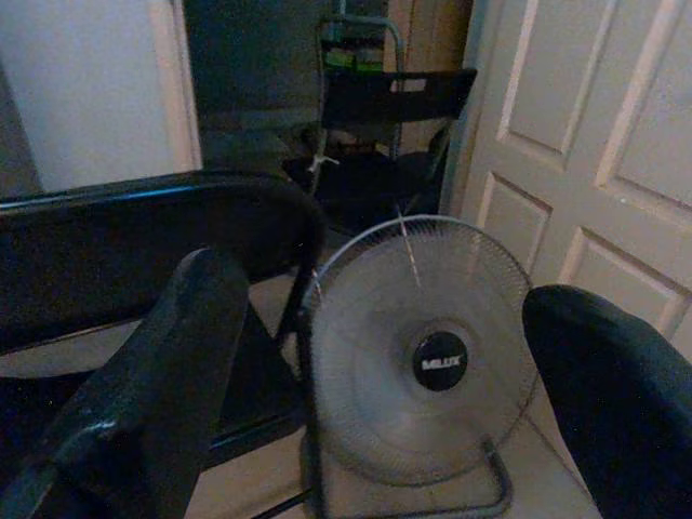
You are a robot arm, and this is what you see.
Q: Along the viewing direction, how far away is the spot at (479, 425) (centimetres)? Answer in JSON.
A: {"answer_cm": 72.0}
Q: Looking at this photo, is the spot at (493, 131) farther from the camera than the round floor fan at (427, 351)? Answer in JSON.
A: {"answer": true}
Q: How far back from the lens is the spot at (663, 372) (centimetres)? Answer in JSON.
A: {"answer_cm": 6.8}
Q: How long would a straight line from the spot at (479, 425) to the round floor fan at (427, 351) be (centimetres)? Answer in JSON.
A: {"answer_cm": 17.2}
Q: Is the spot at (50, 40) located more distant from the camera compared to the spot at (644, 169)? Answer in JSON.
A: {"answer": true}
Q: how far is it the spot at (316, 357) to the spot at (644, 169)
Measure in centimetres. Answer in JSON.
A: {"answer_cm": 56.3}
Q: Distance, the spot at (50, 40) to the spot at (452, 313) (centimetres)? Answer in JSON.
A: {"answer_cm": 88.9}
Q: what depth is the spot at (452, 313) at
Measure in centimetres. Answer in JSON.
A: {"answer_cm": 67.9}
